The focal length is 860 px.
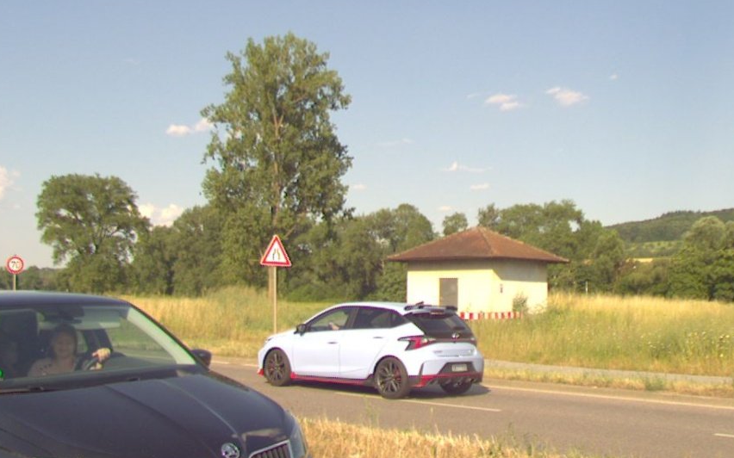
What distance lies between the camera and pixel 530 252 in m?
40.9

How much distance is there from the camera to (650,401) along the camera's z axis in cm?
1356

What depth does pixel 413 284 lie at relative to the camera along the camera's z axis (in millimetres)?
40564

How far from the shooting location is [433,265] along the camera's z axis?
39.9m

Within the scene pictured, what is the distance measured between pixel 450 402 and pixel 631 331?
18.7 m

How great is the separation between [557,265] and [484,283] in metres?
4.77

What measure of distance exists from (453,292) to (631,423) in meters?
28.5

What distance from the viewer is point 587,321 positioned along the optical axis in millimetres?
32575

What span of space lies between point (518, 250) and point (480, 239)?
2.02 meters

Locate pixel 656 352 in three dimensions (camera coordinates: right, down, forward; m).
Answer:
(7.67, 3.18, 22.52)

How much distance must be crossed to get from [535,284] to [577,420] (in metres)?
29.9

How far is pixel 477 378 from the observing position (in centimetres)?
1160

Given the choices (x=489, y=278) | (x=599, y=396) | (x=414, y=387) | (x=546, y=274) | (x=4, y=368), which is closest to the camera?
(x=4, y=368)

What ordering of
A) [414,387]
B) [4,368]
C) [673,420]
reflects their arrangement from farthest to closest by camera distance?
[414,387]
[673,420]
[4,368]

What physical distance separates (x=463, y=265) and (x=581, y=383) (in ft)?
78.2

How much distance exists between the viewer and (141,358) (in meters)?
5.46

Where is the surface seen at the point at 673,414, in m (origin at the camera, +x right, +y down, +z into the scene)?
(4.23, 2.49, 11.70)

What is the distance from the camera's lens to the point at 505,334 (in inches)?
478

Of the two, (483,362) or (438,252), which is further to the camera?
(438,252)

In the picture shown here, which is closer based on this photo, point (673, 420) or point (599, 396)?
point (673, 420)

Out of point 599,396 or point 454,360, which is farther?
point 599,396

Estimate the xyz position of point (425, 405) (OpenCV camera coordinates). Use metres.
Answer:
(0.87, 2.49, 12.37)

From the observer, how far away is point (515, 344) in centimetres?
1210
